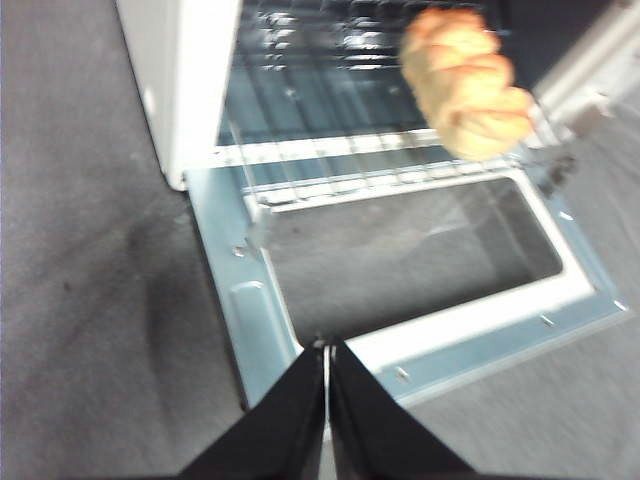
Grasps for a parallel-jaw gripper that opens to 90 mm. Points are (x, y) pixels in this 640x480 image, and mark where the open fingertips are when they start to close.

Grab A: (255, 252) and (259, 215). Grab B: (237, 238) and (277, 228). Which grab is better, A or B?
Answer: B

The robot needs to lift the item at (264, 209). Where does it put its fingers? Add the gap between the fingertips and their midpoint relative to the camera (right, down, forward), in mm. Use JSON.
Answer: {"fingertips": [[235, 246], [278, 225]], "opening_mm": 30, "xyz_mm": [-40, -3, 258]}

